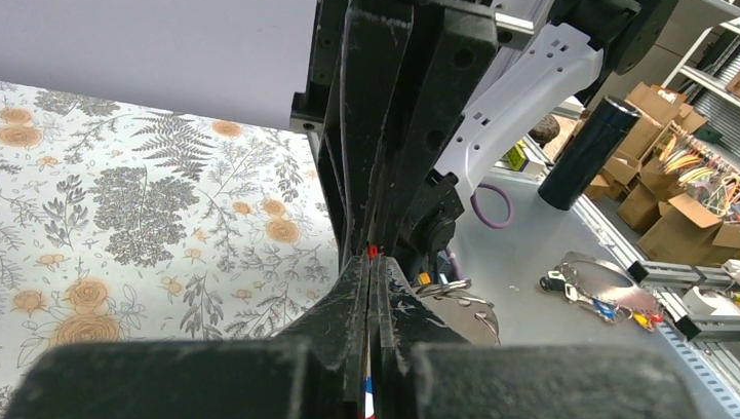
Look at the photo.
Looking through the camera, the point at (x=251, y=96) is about 0.673 m away.
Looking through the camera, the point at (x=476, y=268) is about 0.587 m away.
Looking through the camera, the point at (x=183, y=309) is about 0.395 m away.
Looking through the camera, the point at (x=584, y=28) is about 0.418 m away.
